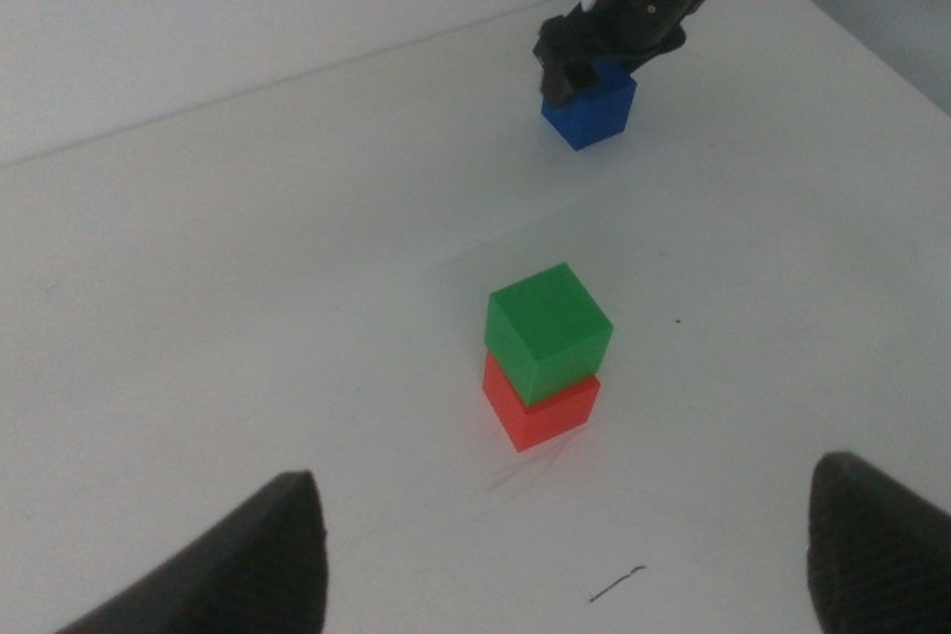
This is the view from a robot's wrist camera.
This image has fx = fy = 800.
Please report the left/right offset of the green cube from the gripper. No need to be exact. My estimate is 2 mm to the left.
The green cube — how far ahead of the fingertips along the approach axis? No need to be exact. 303 mm or so.
